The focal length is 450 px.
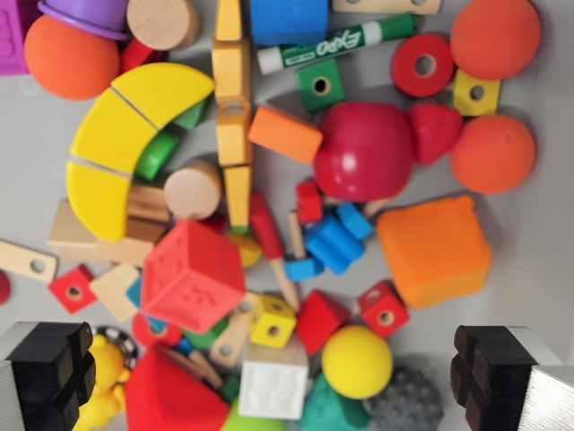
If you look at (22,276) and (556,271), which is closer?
(556,271)

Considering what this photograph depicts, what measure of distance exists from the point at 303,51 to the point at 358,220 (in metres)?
0.139

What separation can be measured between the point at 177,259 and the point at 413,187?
0.210 m

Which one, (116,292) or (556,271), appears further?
(116,292)

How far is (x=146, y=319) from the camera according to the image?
0.416 m

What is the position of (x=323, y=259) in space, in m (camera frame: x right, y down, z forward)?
(0.025, 0.036, 0.380)

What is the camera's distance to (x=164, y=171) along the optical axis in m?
0.389

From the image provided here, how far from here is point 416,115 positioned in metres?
0.345

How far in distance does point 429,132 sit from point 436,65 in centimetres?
5.7

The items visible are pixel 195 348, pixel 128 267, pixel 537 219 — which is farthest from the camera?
pixel 195 348

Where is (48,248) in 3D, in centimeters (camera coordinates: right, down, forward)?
(-21.8, 2.8, 40.8)

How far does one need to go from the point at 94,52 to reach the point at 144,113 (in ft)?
0.160

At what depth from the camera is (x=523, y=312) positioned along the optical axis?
1.250 ft

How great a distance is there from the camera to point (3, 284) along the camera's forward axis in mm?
412

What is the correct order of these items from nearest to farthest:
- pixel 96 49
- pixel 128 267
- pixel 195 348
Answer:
pixel 96 49 < pixel 128 267 < pixel 195 348

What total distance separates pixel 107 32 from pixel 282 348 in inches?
11.32

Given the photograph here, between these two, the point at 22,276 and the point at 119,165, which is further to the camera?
the point at 22,276

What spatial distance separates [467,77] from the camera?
1.205ft

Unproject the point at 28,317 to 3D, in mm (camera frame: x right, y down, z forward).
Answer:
(-250, 95, 431)

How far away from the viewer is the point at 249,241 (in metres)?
0.400

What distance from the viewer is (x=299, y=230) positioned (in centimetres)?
39.7

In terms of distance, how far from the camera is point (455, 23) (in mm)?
340

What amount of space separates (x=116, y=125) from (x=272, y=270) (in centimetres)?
18.8
